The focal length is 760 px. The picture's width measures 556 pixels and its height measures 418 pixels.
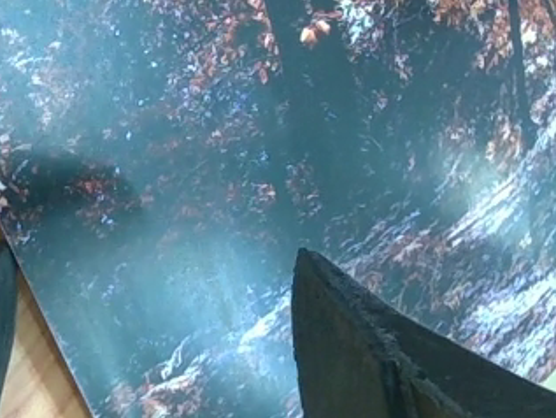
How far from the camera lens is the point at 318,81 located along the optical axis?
186 millimetres

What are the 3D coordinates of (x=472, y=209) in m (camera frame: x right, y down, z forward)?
(0.061, 0.000, 0.259)

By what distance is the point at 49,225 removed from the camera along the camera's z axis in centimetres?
14.4

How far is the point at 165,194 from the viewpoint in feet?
0.53

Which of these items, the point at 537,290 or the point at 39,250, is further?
the point at 537,290

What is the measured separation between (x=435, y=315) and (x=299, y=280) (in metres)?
0.13

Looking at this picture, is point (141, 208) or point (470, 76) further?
point (470, 76)

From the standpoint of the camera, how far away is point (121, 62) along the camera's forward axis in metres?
0.14

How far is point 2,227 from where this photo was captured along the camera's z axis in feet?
0.45

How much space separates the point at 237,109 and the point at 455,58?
82 mm

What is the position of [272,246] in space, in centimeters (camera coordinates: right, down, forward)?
(-0.2, 0.9, 19.3)

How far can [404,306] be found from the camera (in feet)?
0.82

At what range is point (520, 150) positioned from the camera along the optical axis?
10.49 inches

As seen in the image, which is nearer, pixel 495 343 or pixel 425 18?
pixel 425 18

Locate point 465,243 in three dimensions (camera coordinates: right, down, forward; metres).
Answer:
(0.060, 0.011, 0.262)

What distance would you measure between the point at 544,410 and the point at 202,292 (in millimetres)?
109

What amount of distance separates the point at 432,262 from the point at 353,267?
40 millimetres

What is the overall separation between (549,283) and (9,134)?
243 mm

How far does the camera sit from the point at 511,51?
0.796 ft

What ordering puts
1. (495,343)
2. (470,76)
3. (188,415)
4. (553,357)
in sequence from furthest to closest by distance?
(553,357) > (495,343) > (470,76) > (188,415)

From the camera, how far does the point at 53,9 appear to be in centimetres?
13.0

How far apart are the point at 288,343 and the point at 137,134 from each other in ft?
0.28

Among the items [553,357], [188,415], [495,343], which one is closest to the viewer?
[188,415]
